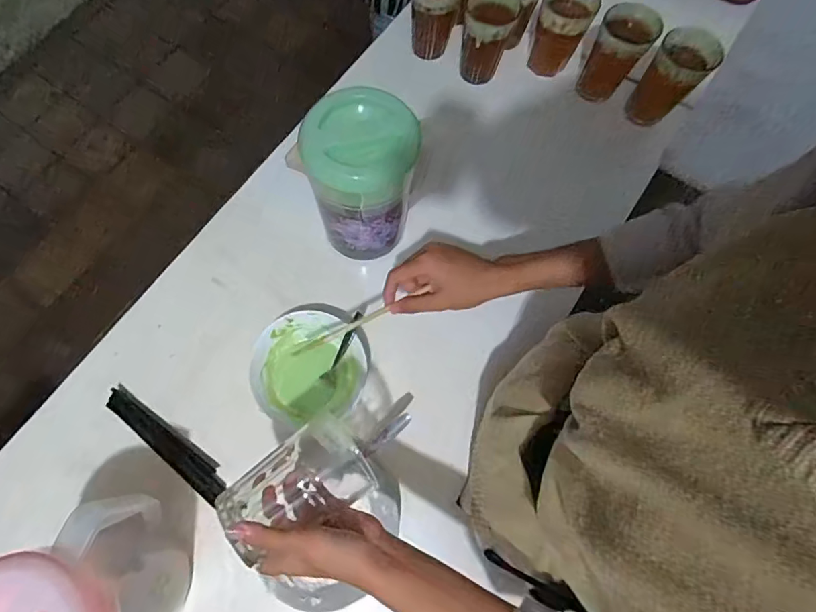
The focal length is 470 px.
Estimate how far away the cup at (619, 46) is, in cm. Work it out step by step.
Edges: (650, 8), (578, 95)
Real size ~ 17.1 cm
Apparent size = sqrt((650 - 578)**2 + (95 - 8)**2) = 113 px
Depth = focal length * real size / apparent size = 470 * 17.1 / 113 = 71.1 cm
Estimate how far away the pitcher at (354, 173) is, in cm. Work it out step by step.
Edges: (355, 86), (356, 260)
Real size ~ 21.1 cm
Apparent size = sqrt((356 - 355)**2 + (260 - 86)**2) = 174 px
Depth = focal length * real size / apparent size = 470 * 21.1 / 174 = 57.0 cm
